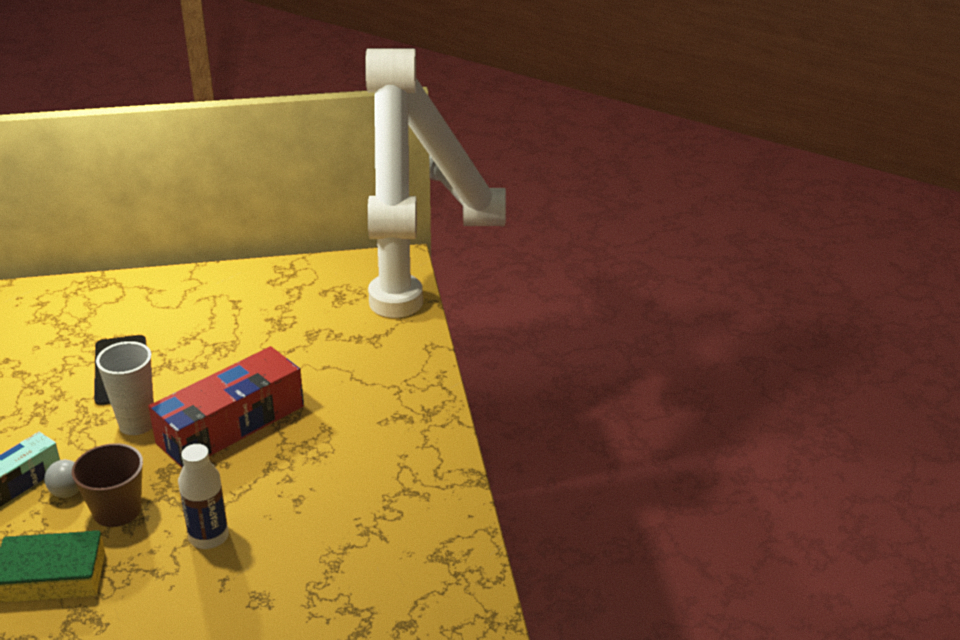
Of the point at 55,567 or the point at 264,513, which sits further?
the point at 264,513

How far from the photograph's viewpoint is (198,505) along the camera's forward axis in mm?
1479

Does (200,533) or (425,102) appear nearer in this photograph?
(200,533)

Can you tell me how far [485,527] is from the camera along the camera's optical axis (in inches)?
61.19

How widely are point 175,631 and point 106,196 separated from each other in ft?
2.71

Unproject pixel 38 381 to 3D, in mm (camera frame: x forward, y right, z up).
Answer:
(1788, -636, -89)

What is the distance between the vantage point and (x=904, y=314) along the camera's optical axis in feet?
10.02

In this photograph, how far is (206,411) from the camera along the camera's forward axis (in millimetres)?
1628

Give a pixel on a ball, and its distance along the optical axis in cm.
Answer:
[61,479], 156.3 cm

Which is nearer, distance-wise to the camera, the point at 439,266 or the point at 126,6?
the point at 439,266

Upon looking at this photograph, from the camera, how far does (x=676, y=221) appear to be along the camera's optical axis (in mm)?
3411

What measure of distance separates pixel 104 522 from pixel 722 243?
2.15m

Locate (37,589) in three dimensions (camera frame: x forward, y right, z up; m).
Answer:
(1.440, -0.513, -0.313)

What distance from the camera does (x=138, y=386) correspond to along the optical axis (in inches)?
64.70

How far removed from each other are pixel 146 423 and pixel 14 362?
10.93 inches

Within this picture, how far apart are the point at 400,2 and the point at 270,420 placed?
9.493ft

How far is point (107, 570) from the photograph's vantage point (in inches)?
58.70

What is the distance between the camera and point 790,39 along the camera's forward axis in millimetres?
3608
